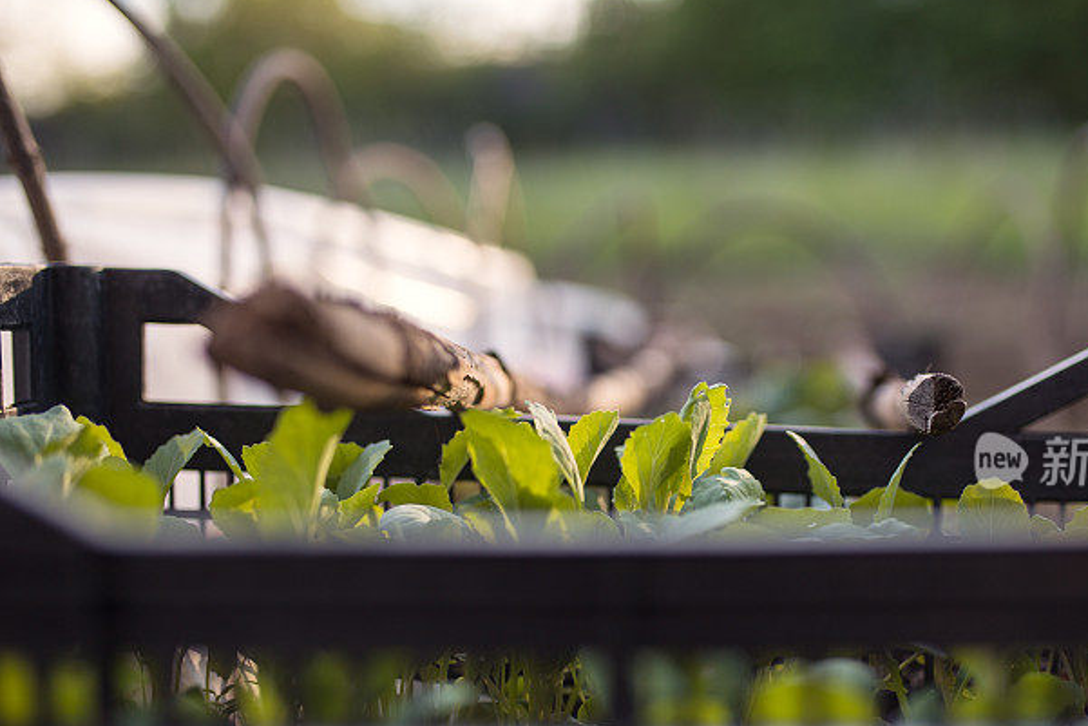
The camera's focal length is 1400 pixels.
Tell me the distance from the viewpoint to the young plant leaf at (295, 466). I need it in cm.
52.4 cm
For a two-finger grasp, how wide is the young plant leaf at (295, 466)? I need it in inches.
1.2 in
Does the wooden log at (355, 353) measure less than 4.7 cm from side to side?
yes
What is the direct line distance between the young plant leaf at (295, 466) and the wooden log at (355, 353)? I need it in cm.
5.9 cm
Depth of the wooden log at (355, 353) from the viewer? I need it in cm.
49.1 cm
